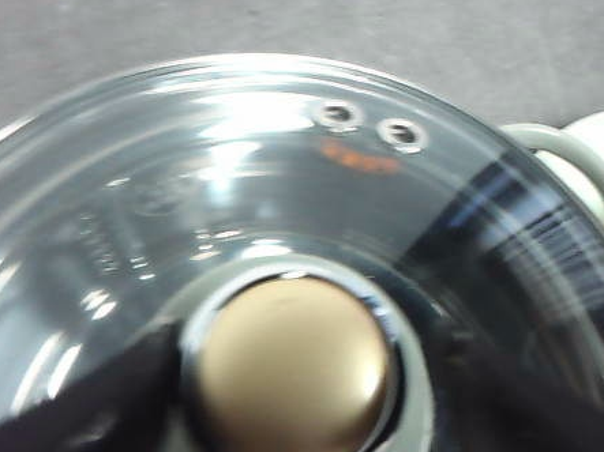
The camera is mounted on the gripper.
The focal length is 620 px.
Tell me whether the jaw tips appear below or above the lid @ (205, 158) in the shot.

below

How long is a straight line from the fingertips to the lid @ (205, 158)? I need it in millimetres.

about 102 millimetres

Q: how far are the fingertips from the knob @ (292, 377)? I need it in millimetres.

about 11 millimetres

